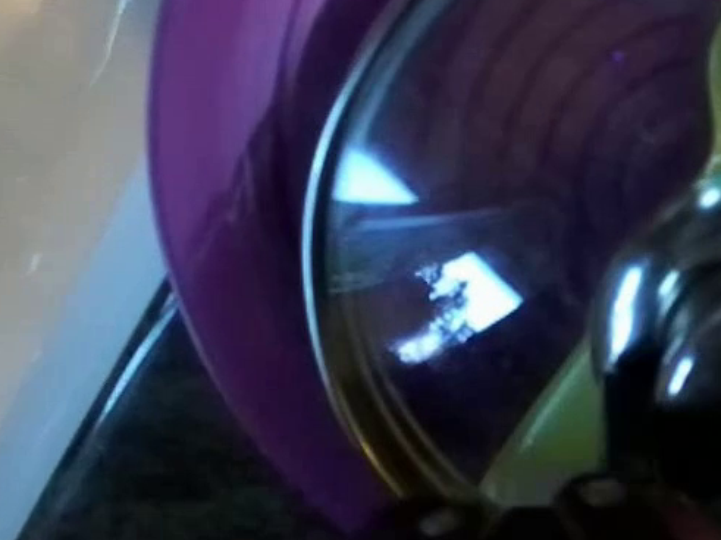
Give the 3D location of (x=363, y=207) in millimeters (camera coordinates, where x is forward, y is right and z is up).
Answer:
(182, 1, 10)

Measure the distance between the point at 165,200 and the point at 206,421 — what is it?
0.061 m

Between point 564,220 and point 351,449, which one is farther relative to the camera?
point 351,449

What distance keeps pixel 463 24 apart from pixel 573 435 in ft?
0.221

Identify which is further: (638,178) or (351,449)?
(351,449)

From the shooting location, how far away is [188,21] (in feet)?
0.590

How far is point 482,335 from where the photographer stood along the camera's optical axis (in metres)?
0.186

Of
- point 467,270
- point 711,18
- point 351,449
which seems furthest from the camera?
point 351,449

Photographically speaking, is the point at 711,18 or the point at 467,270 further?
the point at 467,270

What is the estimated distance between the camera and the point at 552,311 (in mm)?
183

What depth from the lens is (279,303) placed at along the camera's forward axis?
19.4 cm

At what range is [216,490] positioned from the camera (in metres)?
0.238

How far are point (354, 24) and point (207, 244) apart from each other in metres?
0.044

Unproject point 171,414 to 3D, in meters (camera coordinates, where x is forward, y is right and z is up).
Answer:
(0.232, -0.038, -0.030)

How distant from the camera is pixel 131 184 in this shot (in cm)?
43.4

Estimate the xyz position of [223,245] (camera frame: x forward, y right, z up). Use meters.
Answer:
(0.190, -0.022, 0.004)

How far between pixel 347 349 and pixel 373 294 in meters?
0.011

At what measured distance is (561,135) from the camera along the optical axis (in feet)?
0.568

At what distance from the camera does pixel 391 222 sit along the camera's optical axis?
0.598 ft

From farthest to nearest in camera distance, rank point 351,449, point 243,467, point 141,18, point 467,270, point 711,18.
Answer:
point 141,18 > point 243,467 > point 351,449 > point 467,270 > point 711,18

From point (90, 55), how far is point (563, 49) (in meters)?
0.290

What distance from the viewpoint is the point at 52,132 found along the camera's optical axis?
0.440 m

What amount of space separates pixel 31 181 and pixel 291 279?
0.278m
